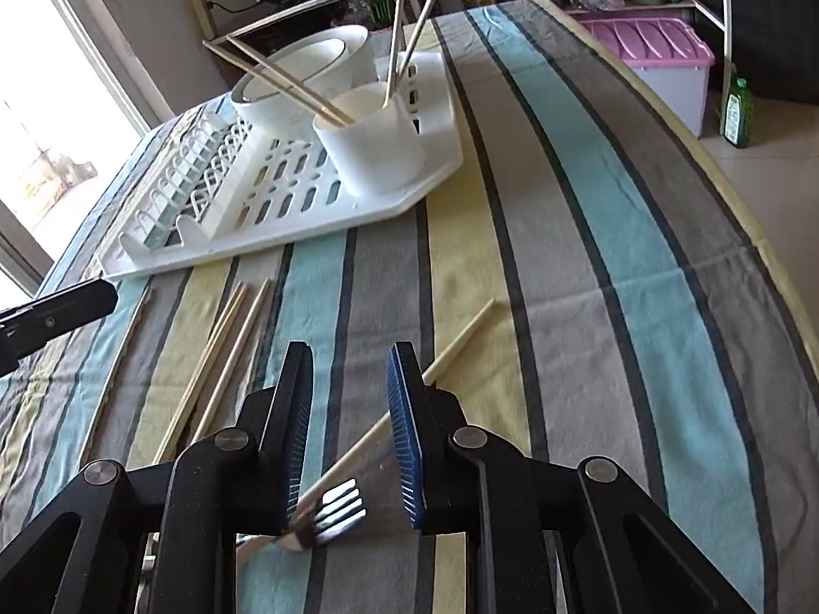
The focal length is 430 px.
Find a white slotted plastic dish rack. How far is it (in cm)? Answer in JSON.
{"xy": [237, 190], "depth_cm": 41.5}
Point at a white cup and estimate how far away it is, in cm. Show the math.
Pixel: (378, 155)
Edge pixels: (331, 160), (411, 120)
Span in pixels = sqrt((411 - 331)**2 + (160 - 120)**2) = 89 px
True span ~ 6.3 cm
Distance = focal length * true span / span in pixels = 430 * 6.3 / 89 = 30.4 cm
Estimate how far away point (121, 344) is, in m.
0.32
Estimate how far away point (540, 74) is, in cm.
36.8
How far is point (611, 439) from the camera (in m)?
0.15
